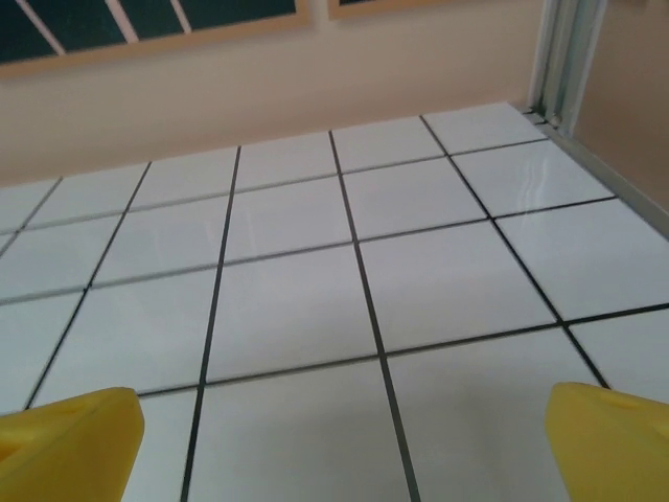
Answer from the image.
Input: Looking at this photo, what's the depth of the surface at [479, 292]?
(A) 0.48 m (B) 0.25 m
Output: B
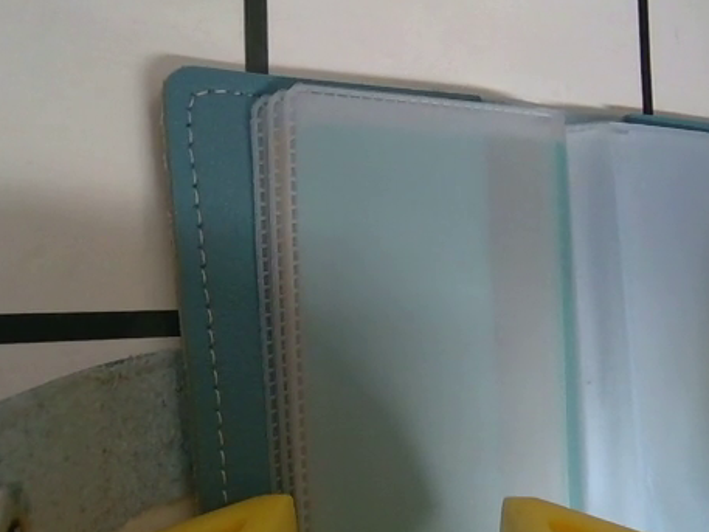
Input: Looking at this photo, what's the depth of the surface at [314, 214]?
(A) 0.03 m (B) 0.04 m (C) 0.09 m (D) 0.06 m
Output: C
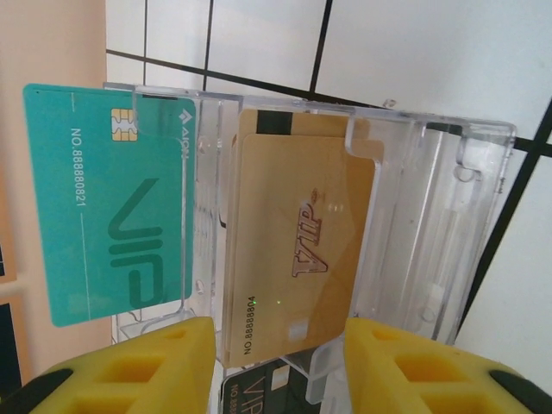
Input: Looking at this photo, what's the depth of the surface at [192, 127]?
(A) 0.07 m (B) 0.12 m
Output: B
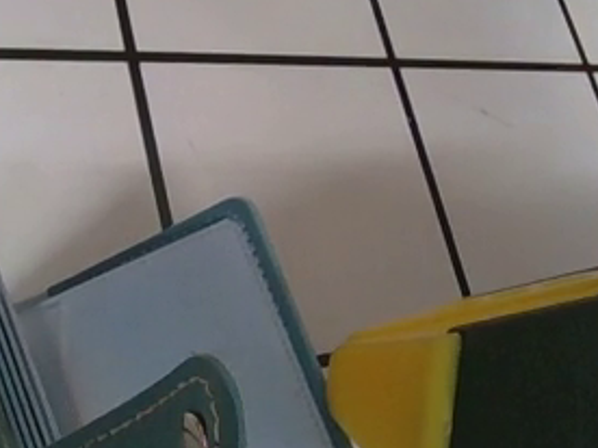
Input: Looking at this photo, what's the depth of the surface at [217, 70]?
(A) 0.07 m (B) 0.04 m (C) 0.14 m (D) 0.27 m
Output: D
